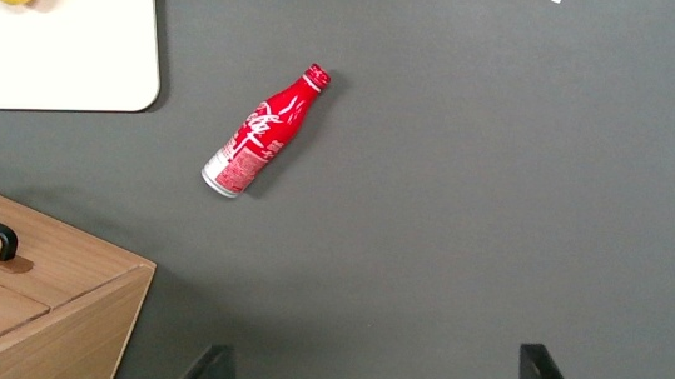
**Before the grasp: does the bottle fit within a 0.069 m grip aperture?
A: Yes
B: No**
A: Yes

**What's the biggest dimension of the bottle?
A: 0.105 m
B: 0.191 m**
B: 0.191 m

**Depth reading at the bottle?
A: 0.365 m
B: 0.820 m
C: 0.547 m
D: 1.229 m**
C: 0.547 m

